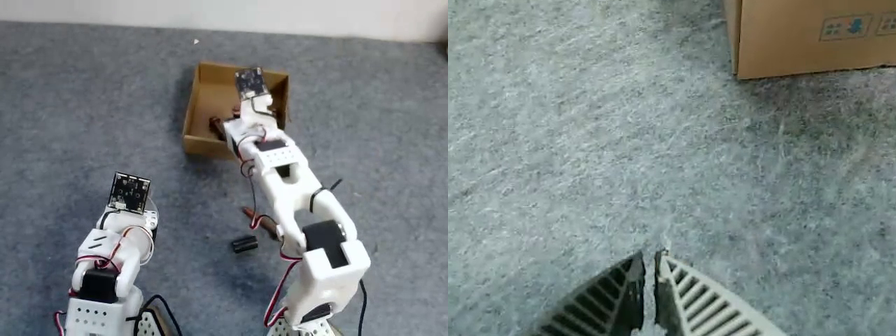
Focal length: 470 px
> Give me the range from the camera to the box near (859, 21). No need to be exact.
19 cm
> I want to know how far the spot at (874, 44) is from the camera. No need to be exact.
20 cm
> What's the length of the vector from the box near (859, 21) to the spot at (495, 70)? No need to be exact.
17 cm
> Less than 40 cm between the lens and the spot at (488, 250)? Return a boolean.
true
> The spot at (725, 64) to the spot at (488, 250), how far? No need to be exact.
13 cm
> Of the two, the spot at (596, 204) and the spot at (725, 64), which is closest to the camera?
the spot at (596, 204)
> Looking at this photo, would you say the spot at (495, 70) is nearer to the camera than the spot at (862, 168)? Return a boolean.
false
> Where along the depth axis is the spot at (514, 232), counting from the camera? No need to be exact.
19 cm
